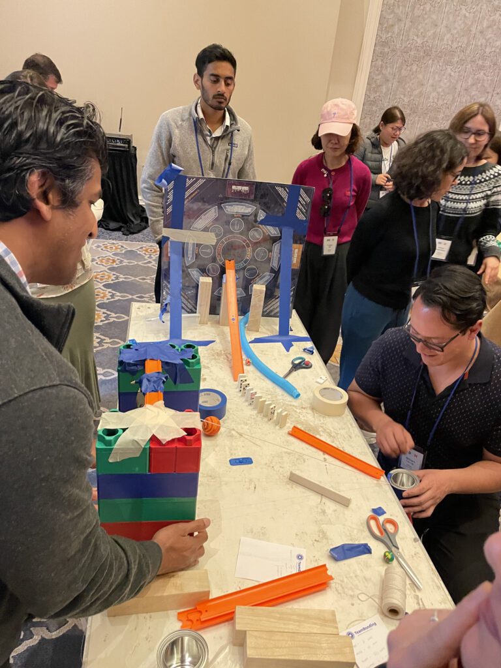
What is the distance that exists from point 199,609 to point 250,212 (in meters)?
1.37

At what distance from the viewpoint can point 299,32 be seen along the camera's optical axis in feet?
15.9

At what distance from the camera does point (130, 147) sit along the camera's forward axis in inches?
191

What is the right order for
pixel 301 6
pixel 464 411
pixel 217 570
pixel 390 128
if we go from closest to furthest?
1. pixel 217 570
2. pixel 464 411
3. pixel 390 128
4. pixel 301 6

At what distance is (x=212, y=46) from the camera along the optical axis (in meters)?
2.44

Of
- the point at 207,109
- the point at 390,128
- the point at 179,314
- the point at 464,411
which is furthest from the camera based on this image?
the point at 390,128

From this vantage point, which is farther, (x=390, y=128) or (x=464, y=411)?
(x=390, y=128)

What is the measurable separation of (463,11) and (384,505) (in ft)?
17.7

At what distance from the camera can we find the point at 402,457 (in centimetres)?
143

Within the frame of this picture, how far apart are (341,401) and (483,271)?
1467mm

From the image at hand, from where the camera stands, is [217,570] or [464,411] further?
[464,411]

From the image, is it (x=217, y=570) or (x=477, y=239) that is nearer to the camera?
(x=217, y=570)

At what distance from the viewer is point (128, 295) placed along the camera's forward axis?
3.73 m

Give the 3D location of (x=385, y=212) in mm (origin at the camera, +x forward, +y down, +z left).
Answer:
(2109, -542, -603)

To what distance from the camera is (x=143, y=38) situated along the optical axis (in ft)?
15.7

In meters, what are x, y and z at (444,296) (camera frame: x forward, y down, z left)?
(1.29, -0.10, -0.53)

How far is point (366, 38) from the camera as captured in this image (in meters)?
4.82

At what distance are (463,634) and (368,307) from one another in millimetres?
2010

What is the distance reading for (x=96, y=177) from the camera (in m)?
0.80

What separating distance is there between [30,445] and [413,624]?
43cm

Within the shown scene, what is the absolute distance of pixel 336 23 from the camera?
4848 millimetres

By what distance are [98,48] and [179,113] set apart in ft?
10.3

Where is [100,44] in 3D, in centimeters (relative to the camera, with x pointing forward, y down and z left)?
(476, -291, 150)
